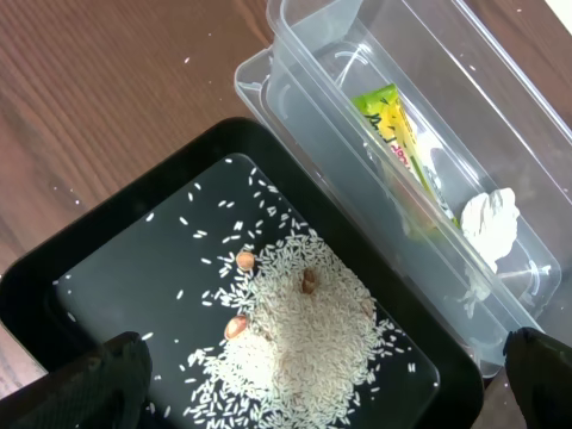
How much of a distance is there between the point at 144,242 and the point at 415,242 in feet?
0.638

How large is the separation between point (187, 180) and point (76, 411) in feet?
0.772

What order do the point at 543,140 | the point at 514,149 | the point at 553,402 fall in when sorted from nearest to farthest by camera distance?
the point at 553,402 → the point at 543,140 → the point at 514,149

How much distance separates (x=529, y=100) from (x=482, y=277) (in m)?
0.151

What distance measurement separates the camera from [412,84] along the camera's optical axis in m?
0.358

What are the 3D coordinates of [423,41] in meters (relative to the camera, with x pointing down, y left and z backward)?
(-0.145, -0.115, -0.314)

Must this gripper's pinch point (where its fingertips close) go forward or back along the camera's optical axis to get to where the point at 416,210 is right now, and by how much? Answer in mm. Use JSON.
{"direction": "forward", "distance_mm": 141}

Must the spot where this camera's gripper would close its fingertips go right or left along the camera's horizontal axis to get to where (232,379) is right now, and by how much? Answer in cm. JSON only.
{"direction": "left", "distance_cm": 4.5}

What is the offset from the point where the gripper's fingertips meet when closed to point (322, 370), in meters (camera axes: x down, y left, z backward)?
(0.080, -0.018, -0.188)

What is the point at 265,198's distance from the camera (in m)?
0.308

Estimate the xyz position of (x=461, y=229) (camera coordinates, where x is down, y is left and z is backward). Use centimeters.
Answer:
(1.3, -15.3, -32.2)

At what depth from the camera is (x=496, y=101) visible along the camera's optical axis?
29.8 centimetres

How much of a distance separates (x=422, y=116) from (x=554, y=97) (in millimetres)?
205

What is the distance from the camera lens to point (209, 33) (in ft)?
1.108

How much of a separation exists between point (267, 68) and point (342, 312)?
215mm

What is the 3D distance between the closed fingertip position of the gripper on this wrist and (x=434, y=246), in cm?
18.5

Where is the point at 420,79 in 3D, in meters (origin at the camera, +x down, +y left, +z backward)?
(-0.125, -0.124, -0.347)

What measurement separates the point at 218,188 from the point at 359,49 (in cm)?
19.3

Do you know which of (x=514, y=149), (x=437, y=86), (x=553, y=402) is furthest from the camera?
(x=437, y=86)

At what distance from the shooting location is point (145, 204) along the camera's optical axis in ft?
0.922

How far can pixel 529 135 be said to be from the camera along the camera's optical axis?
0.292m

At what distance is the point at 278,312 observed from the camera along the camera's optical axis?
287 mm

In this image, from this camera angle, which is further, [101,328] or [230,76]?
[230,76]

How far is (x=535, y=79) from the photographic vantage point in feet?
1.414

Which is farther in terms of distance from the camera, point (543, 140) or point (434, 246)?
point (543, 140)

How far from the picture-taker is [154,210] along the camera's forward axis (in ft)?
0.948

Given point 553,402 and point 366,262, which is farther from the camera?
point 366,262
